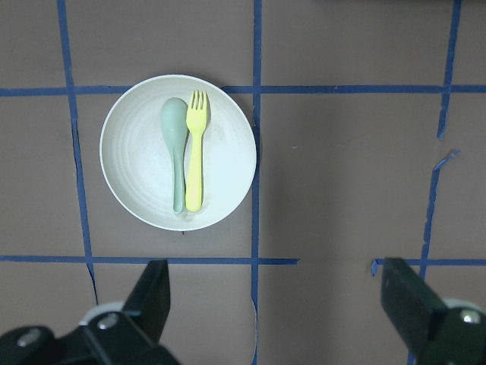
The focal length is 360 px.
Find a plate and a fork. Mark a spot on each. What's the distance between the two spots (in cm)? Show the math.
Plate: pixel (137, 163), depth ≈ 47.4 cm
Fork: pixel (195, 153), depth ≈ 45.9 cm
Difference in the image plane ≈ 8.1 cm
Depth difference = 47.4 − 45.9 = 1.5 cm
Straight-line distance = √(difference in the image plane² + depth difference²) = √(8.1² + 1.5²) = 8.2 cm
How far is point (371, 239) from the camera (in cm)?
49.4
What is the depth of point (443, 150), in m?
0.463
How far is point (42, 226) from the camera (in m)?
0.499
